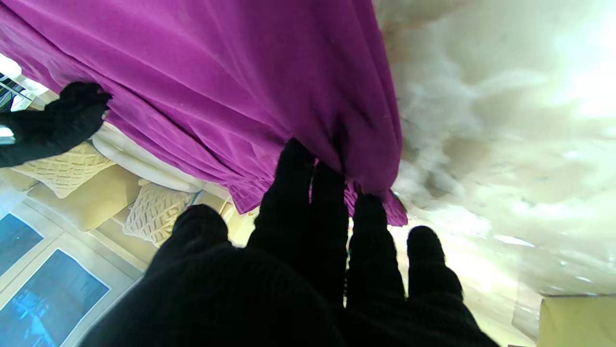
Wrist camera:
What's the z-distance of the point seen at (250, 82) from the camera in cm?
10.3 centimetres
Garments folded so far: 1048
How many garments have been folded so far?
1048 garments
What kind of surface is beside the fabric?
It is a shiny, cream-coloured surface with a marbled pattern.
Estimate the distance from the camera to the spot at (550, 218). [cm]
11.7 centimetres
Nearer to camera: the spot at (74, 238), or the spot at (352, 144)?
the spot at (352, 144)
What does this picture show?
Black-gloved fingers are holding the edge of a piece of purple fabric over a shiny, marbled surface.
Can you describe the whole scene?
A piece of purple cloth stretches across the upper part of the view, with black fingers in front gripping its edge and another black hand at the left. A glossy, cream-coloured marbled surface fills the right side. In the background on the left are pale cushions with a textured pattern and what look like window panes.
